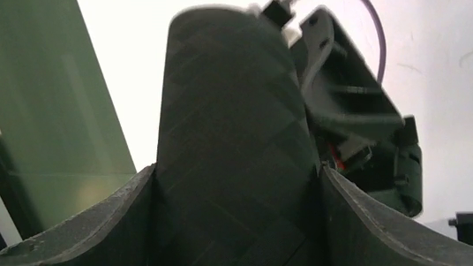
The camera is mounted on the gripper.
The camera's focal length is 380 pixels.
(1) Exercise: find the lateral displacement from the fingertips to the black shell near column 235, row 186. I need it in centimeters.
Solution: 0.2cm left
